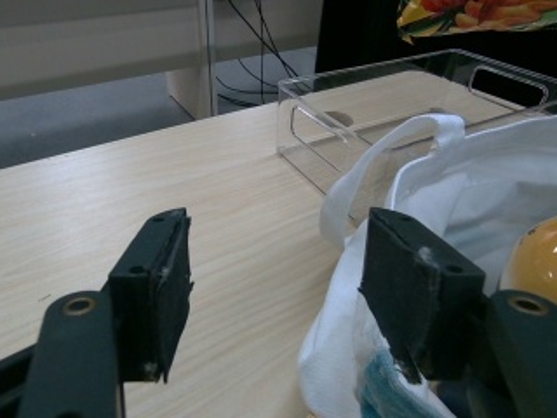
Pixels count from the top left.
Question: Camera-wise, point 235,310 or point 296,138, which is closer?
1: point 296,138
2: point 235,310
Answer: 2

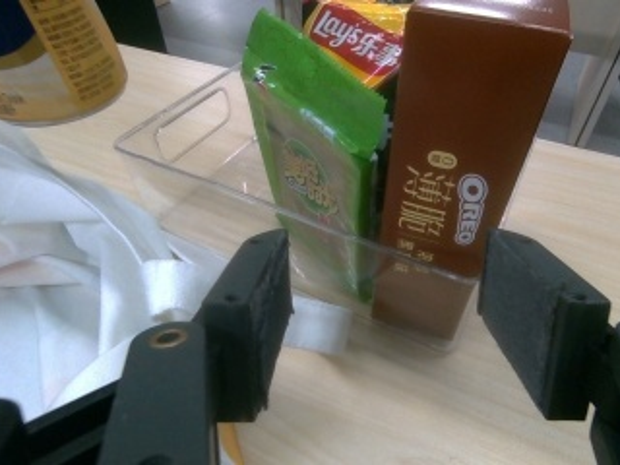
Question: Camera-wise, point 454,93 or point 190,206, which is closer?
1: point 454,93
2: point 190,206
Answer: 1

